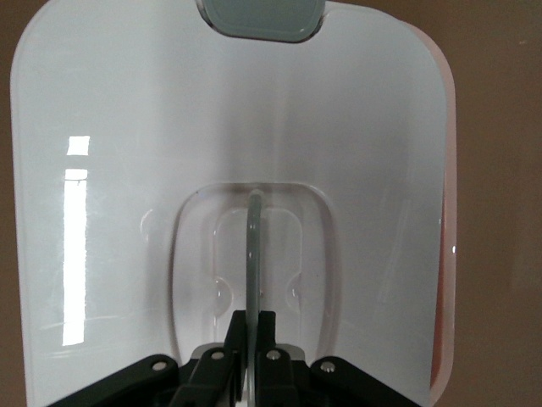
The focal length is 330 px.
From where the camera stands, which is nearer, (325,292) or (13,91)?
(13,91)

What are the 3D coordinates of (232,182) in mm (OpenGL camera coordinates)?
(-25, 15, -201)

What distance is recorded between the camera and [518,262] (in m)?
0.42

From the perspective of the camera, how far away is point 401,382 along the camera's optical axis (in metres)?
0.21

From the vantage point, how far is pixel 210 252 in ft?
0.66

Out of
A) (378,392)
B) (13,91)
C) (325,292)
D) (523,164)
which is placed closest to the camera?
(378,392)

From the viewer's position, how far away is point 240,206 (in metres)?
0.20

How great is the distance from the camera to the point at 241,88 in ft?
0.64

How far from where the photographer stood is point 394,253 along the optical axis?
0.21 m

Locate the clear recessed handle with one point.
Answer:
(251, 255)

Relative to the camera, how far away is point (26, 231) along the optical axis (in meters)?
0.17

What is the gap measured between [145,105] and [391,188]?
0.16 meters

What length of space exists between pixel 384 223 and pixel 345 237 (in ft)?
0.09

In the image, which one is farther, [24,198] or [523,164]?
[523,164]

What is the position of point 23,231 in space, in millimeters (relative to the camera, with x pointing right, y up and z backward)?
(-132, -13, -171)

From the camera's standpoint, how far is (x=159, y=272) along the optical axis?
0.20 meters

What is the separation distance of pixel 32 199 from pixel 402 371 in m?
0.24

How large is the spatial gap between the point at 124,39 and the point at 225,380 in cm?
17.7
